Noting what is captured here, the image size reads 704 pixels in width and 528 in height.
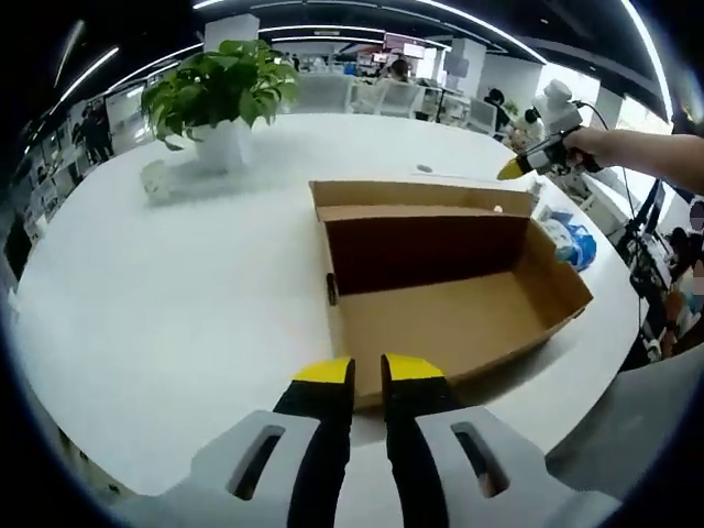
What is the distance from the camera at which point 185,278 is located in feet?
0.803

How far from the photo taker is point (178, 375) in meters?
0.161

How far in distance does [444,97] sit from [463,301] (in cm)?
439.6

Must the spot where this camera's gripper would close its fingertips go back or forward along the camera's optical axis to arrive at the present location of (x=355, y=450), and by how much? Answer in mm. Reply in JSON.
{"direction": "forward", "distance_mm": 23}

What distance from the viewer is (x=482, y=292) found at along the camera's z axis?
0.914ft

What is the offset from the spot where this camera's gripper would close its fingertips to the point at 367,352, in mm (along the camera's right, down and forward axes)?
(8, 45, 90)

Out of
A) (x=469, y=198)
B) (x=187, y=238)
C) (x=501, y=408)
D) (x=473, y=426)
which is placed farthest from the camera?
(x=469, y=198)

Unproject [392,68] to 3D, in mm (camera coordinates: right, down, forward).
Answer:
(304, -1873, 1781)

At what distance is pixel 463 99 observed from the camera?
3257 millimetres

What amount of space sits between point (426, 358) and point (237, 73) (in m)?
0.523

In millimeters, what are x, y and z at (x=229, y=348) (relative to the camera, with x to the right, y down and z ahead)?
(-136, 96, 198)

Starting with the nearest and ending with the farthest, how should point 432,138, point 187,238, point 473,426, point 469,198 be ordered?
1. point 473,426
2. point 187,238
3. point 469,198
4. point 432,138

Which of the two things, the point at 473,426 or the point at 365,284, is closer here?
the point at 473,426

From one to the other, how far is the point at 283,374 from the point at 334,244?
13.7 centimetres

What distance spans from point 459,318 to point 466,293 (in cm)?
4.2

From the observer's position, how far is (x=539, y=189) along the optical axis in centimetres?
31.6

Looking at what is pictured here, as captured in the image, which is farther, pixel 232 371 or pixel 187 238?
pixel 187 238

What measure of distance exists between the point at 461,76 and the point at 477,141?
309.0 cm

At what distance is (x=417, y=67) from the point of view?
424.9 cm

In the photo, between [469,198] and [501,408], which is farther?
[469,198]

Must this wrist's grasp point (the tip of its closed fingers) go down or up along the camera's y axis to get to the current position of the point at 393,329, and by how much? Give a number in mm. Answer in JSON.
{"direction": "down", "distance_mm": 27}

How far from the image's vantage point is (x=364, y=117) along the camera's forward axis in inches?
34.40

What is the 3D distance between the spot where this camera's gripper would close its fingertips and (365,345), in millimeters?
103

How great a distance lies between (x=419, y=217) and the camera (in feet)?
0.757

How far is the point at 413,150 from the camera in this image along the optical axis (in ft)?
2.035

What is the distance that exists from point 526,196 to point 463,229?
5.70 inches

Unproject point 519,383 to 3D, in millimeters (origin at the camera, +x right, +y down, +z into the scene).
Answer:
(181, 147, 192)
